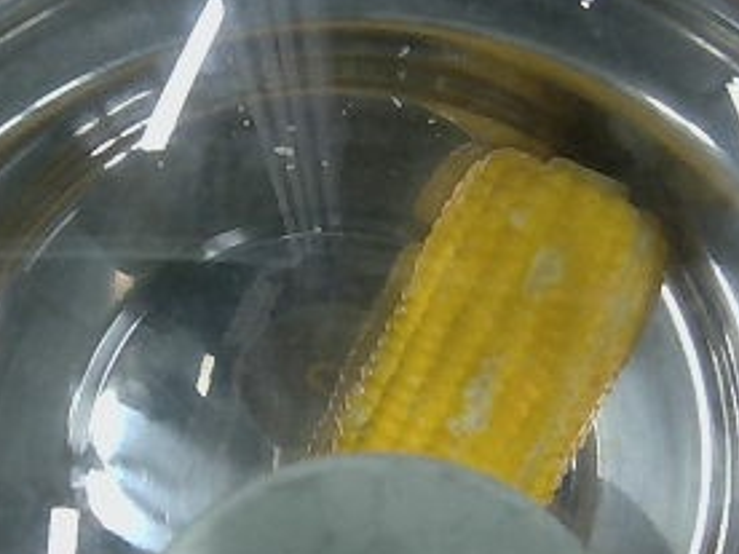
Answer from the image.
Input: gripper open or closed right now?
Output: Can't tell from this view, since no pair of fingers or jaws is clearly visible.
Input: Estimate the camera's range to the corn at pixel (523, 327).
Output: 0.259 meters.
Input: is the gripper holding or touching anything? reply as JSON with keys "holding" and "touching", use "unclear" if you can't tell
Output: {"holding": "unclear", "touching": "unclear"}
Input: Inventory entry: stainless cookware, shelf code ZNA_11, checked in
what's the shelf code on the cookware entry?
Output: The shelf code is ZNA_11.
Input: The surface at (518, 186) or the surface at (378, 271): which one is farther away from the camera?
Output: The surface at (378, 271).
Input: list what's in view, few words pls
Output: corn cob, shiny metal pot, rounded gray shape at the bottom edge
